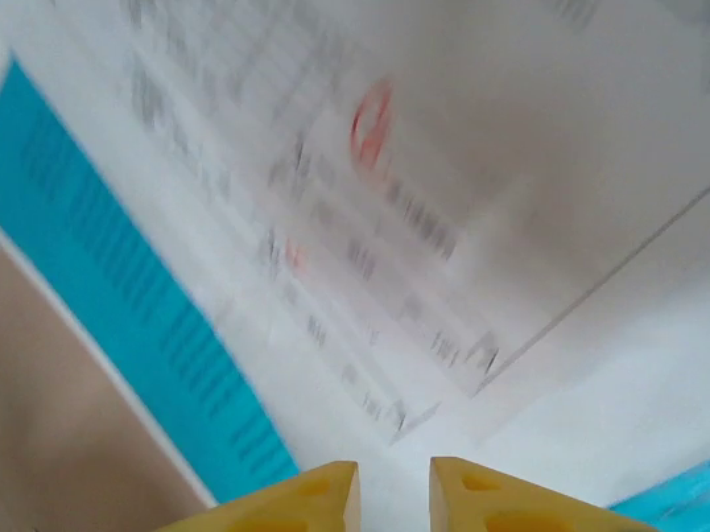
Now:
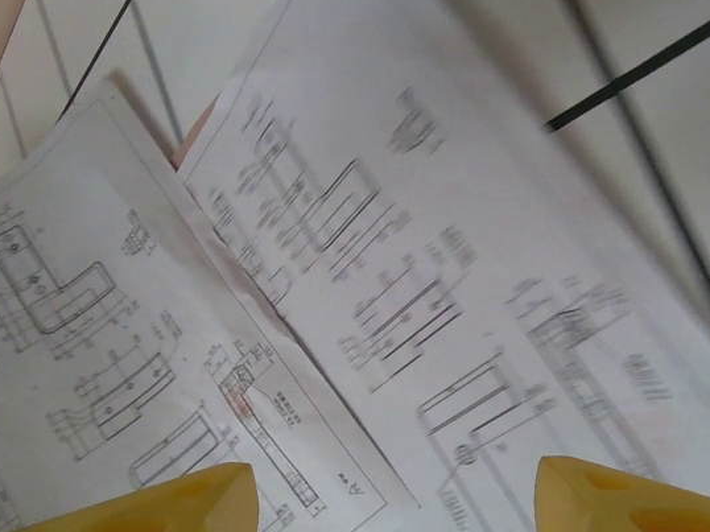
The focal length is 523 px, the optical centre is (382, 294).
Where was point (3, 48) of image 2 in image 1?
out of view
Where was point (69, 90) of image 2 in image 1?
out of view
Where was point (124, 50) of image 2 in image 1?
out of view
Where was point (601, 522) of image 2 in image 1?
on the gripper
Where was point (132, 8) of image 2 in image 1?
out of view
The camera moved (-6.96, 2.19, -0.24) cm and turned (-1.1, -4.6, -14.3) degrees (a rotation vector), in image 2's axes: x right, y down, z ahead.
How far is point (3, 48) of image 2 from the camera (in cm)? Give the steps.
Same point in image 1: out of view, so can't triangulate
Depth: about 41.6 cm
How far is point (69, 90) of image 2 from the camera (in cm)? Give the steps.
Same point in image 1: out of view, so can't triangulate
Depth: about 35.9 cm
